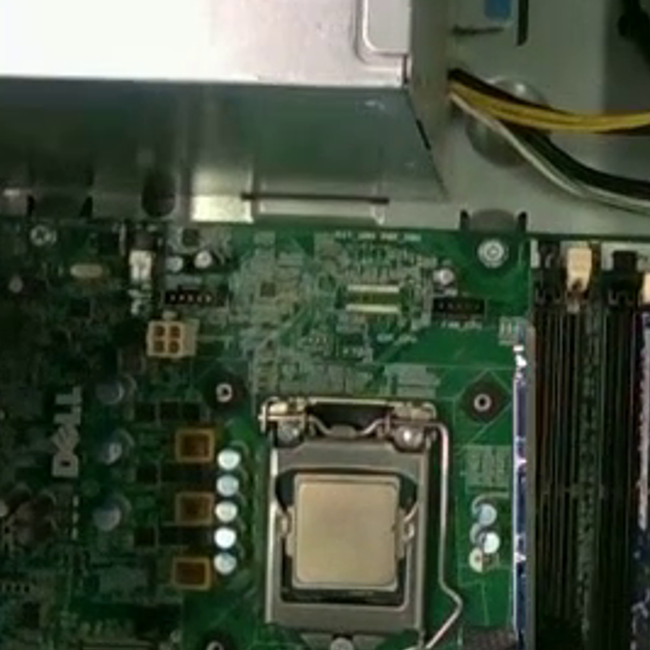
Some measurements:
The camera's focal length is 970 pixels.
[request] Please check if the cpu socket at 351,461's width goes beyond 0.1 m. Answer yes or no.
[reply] No
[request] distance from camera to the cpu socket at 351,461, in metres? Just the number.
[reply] 0.27
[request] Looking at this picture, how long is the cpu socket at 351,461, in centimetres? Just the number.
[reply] 7
